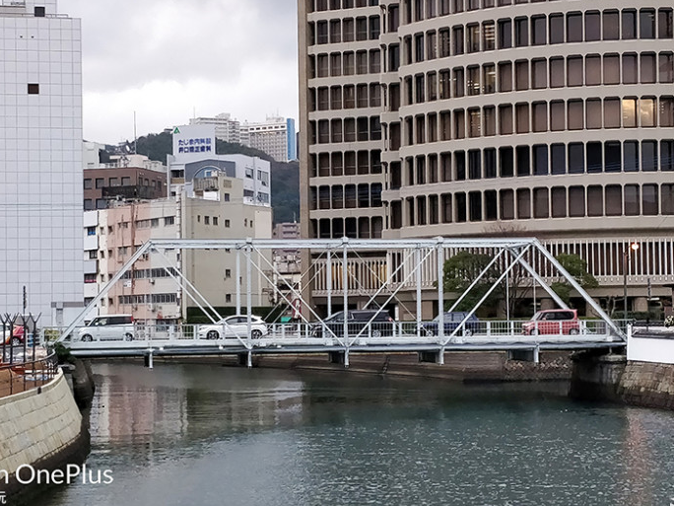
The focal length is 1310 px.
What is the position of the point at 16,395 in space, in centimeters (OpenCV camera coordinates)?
(-882, 390, 3594)

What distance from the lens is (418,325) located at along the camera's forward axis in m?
64.6

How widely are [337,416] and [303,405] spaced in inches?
237

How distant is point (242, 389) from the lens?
254ft

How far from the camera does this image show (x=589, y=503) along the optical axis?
1424 inches

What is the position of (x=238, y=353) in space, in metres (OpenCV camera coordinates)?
(-4.56, 4.68, 61.10)

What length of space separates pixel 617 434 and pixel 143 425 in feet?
64.1

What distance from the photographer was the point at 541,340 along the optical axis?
6428 cm

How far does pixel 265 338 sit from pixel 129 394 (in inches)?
606

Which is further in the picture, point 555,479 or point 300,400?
point 300,400

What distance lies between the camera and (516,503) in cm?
3611

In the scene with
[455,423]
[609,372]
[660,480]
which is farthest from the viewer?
[609,372]

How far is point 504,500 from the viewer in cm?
3667

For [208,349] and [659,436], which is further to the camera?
[208,349]

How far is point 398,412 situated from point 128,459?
64.0 ft

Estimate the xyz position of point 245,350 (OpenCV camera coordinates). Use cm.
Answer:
(-417, 447, 6011)

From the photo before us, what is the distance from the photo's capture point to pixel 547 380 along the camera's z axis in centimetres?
7985

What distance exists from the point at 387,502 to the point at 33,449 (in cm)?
999

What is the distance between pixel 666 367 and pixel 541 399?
27.1 ft

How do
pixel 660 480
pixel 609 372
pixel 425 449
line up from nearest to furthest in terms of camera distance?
pixel 660 480, pixel 425 449, pixel 609 372

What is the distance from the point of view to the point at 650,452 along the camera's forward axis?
45.4m

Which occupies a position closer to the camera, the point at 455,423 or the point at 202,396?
the point at 455,423

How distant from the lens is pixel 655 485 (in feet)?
127
